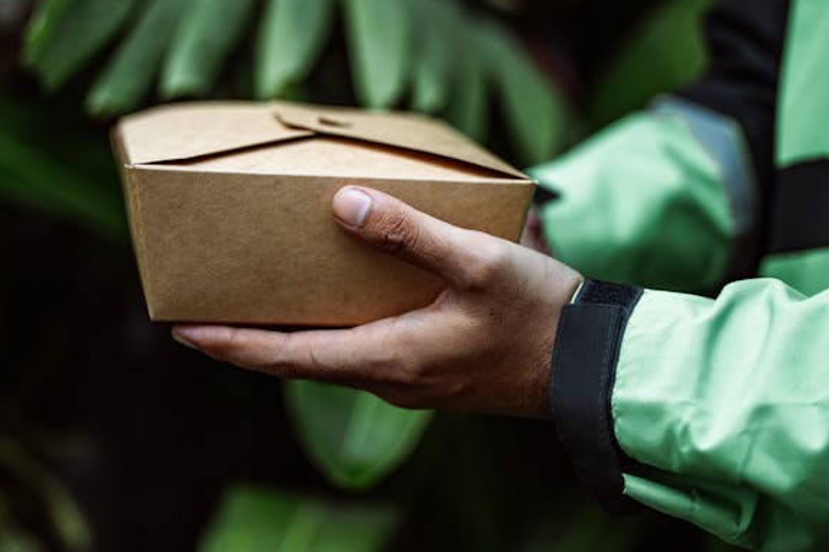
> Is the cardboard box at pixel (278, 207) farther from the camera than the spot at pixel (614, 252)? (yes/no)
no
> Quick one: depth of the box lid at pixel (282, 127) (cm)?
64.3
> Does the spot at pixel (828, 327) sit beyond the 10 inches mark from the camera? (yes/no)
yes
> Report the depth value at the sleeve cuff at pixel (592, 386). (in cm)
58.1
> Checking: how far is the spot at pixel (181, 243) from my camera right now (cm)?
59.5
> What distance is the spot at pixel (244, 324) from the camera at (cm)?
62.4
